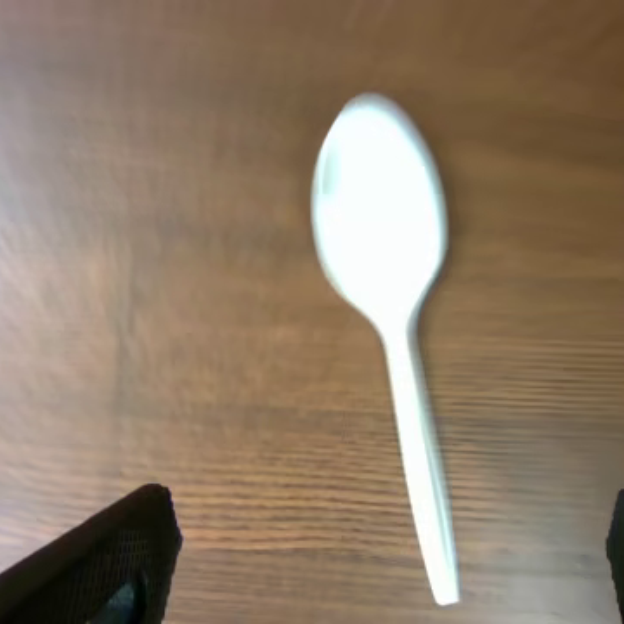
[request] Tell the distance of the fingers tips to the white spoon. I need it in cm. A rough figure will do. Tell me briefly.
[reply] It measures 10 cm.
